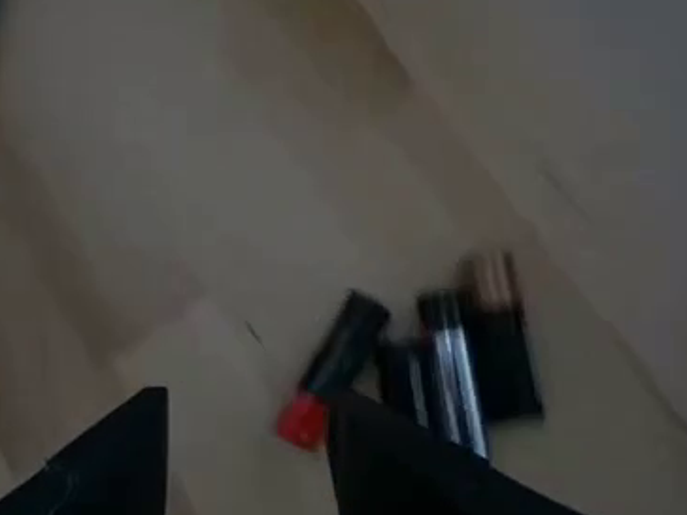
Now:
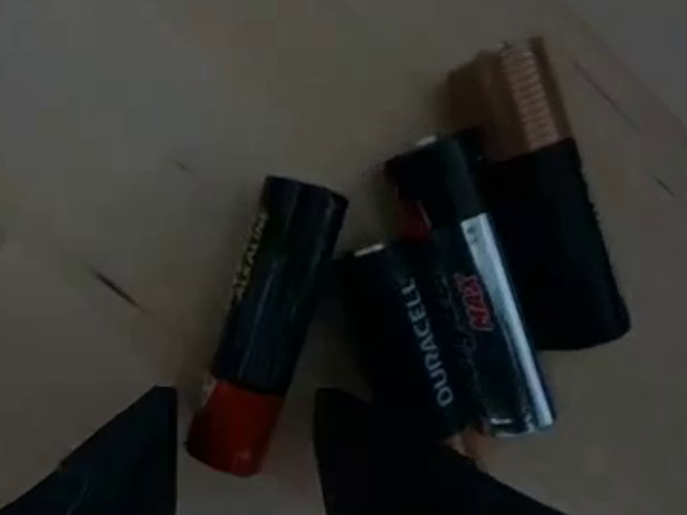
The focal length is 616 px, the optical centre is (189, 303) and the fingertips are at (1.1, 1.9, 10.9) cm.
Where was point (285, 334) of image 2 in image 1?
[342, 375]
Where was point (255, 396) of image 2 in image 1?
[319, 405]
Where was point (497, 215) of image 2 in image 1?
[471, 341]
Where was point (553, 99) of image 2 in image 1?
[512, 287]
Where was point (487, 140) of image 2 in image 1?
[474, 300]
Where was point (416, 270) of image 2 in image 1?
[420, 358]
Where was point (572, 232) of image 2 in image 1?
[510, 358]
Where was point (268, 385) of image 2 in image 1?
[328, 401]
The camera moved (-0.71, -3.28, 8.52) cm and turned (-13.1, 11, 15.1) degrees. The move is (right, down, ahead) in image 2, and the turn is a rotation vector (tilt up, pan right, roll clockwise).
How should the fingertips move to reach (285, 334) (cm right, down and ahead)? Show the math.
Match in image 1: (342, 375)
Lens distortion: small
Corrected for the turn = (342, 375) rotated by (13.1, -11, -15.1) degrees = (217, 209)
Disparity in y = 209 - 334 = -125 px
Pixels from centre = 209 - 303 = -94 px
Depth = (focal length * move down - pixels from centre * move ahead) / disparity = (616 * (-3.28) - (-94) * 8.52) / (-125) = (-2020.48 - (-800.88)) / (-125) = -1219.6 / (-125) = 9.8 cm
Right of the camera = (x - centre x) * depth / focal length = (285 - 189) * 9.8 / 616 = 1.5 cm
Down from the camera = (y - centre y) * depth / focal length = (334 - 303) * 9.8 / 616 = 0.5 cm
From the fingertips = (right, down, depth) - fingertips = (1.5, 0.5, 9.8) - (1.1, 1.9, 10.9) = (0.4, -1.4, -1.1) cm
Is that point where the fingertips would close? maybe
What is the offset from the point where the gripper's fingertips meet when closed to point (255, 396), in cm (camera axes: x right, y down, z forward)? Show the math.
Match in image 1: (319, 405)
Lens distortion: small
Corrected for the turn = (319, 405) rotated by (13.1, -11, -15.1) degrees = (202, 243)
Disparity in y = 243 - 396 = -153 px
Pixels from centre = 243 - 303 = -60 px
Depth = (focal length * move down - pixels from centre * move ahead) / disparity = (616 * (-3.28) - (-60) * 8.52) / (-153) = (-2020.48 - (-511.2)) / (-153) = -1509.28 / (-153) = 9.9 cm
Right of the camera = (x - centre x) * depth / focal length = (255 - 189) * 9.9 / 616 = 1.1 cm
Down from the camera = (y - centre y) * depth / focal length = (396 - 303) * 9.9 / 616 = 1.5 cm
From the fingertips = (right, down, depth) - fingertips = (1.1, 1.5, 9.9) - (1.1, 1.9, 10.9) = (0.0, -0.4, -1.0) cm
Is that point where the fingertips would close? yes
